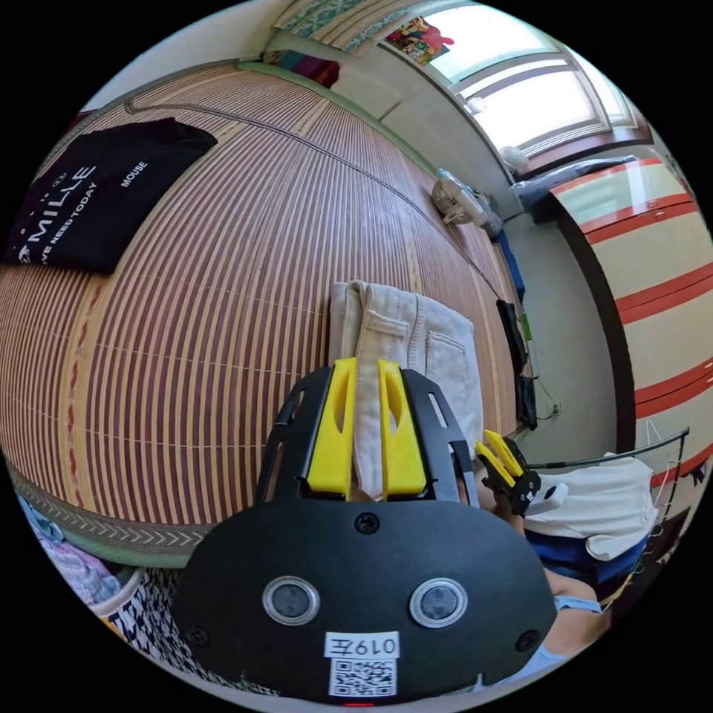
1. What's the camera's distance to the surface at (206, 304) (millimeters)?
I'd say 215 millimeters.
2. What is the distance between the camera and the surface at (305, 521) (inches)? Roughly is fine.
It's about 2 inches away.
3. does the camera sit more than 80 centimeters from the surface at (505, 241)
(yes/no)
Yes.
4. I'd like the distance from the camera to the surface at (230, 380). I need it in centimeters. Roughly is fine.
Close to 22 centimeters.
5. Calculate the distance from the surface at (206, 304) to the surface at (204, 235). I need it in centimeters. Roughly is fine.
Roughly 12 centimeters.
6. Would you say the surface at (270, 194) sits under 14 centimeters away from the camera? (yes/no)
No.
